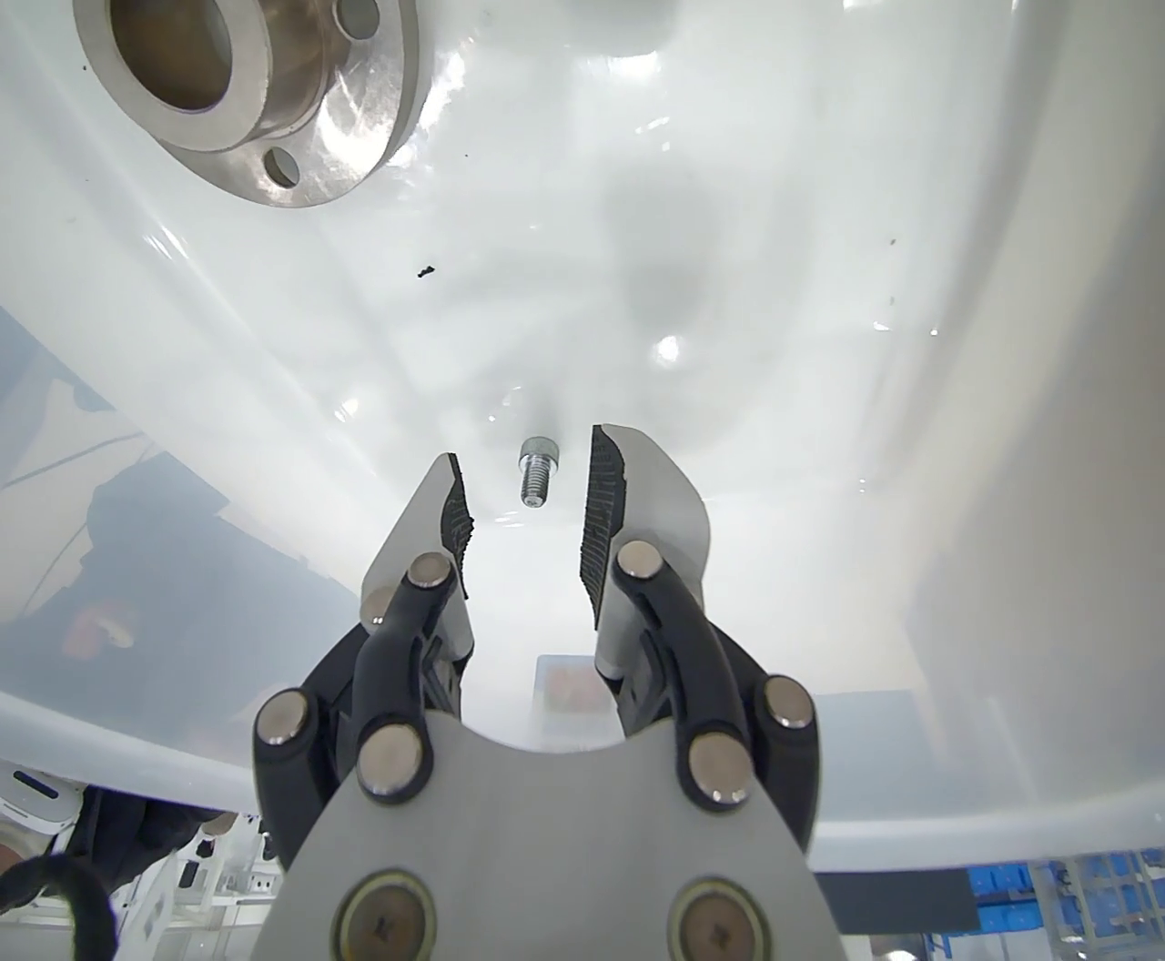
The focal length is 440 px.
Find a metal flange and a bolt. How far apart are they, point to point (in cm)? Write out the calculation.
Metal flange: at (309, 155), depth ≈ 7.6 cm
Bolt: at (537, 474), depth ≈ 13.5 cm
Difference in the image plane ≈ 7.0 cm
Depth difference = 13.5 − 7.6 = 5.9 cm
Total distance = √(difference in the image plane² + depth difference²) = √(7.0² + 5.9²) = 9.2 cm
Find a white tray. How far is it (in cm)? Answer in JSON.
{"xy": [819, 273], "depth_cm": 9.2}
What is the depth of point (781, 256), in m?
0.090
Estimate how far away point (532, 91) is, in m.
0.073
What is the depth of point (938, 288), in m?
0.090
